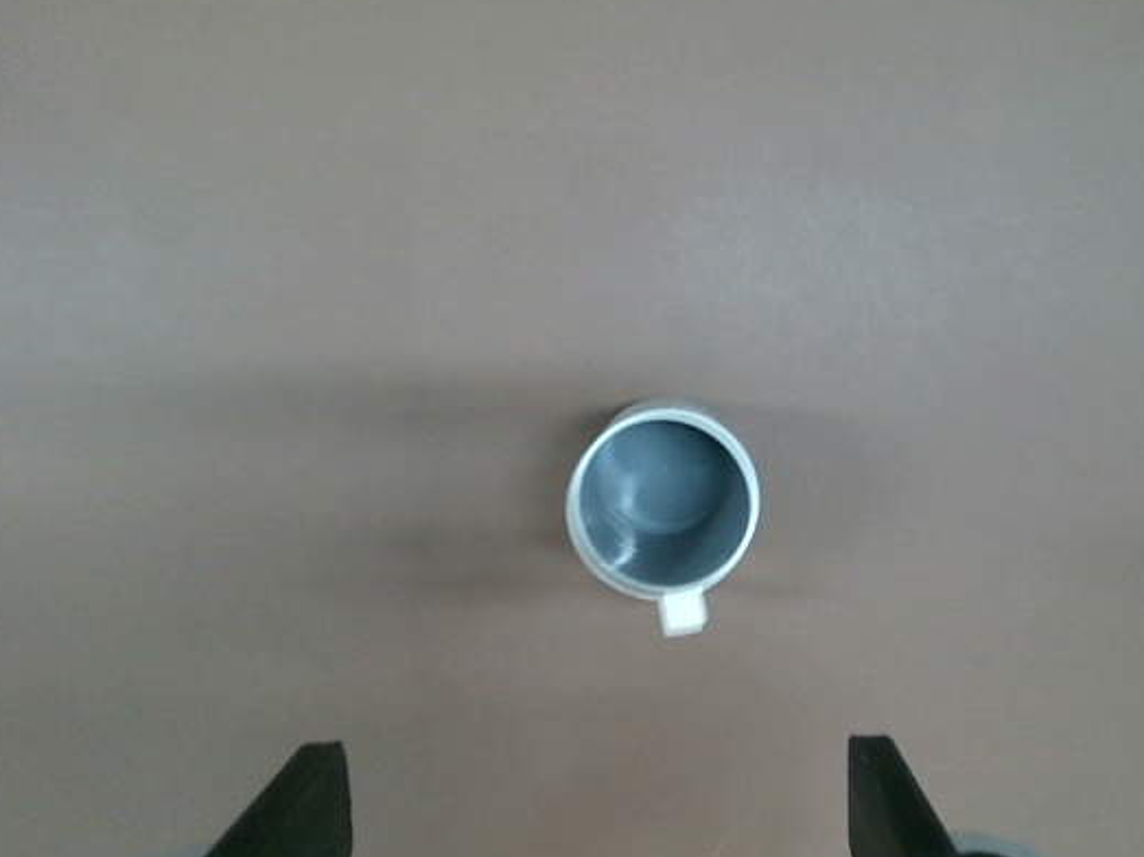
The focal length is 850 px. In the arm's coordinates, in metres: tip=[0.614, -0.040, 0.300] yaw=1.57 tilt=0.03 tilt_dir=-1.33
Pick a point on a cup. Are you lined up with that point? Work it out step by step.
Cup: pixel (666, 490)
Spot straight below the gripper: (647, 489)
Offset right in the picture ~ 0.010 m
Offset up in the picture ~ -0.001 m
Picture right, in the arm's axes = (cos(yaw), sin(yaw)) = (cos(1.57), sin(1.57)) = (0.001, 1.000)
Picture up, in the arm's axes = (-sin(yaw), cos(yaw)) = (-1.000, 0.001)
Move = offset right * picture right + offset up * picture up = 0.010 * (0.001, 1.000) + (-0.001) * (-1.000, 0.001) = (0.001, 0.010) m
New position = tip + move = (0.614, -0.040) + (0.001, 0.010) = (0.615, -0.030) m
Distance to move = sqrt(0.001**2 + 0.010**2) = 0.010 m
Lined up (within 0.02 m)? 0.010 < 0.02, so yes
